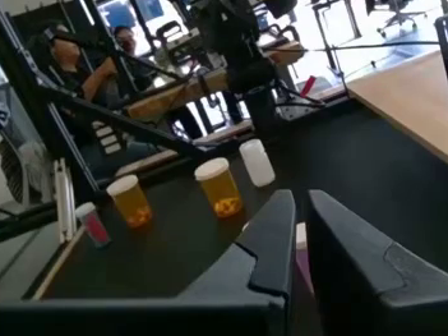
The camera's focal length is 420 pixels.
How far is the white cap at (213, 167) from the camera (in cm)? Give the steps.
Physical size: about 4.7 cm
Endpoints: (195, 177), (227, 161)
Apparent size = sqrt((227 - 195)^2 + (177 - 161)^2) = 36 px
Distance from the camera = focal length * physical size / apparent size = 420 * 4.7 / 36 = 54.8 cm
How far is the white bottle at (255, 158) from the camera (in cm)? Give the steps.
Physical size: about 6.8 cm
Endpoints: (248, 141), (266, 184)
Apparent size = sqrt((266 - 248)^2 + (184 - 141)^2) = 47 px
Distance from the camera = focal length * physical size / apparent size = 420 * 6.8 / 47 = 60.8 cm
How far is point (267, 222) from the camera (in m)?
0.084
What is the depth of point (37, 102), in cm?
68.5
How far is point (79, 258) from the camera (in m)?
0.597
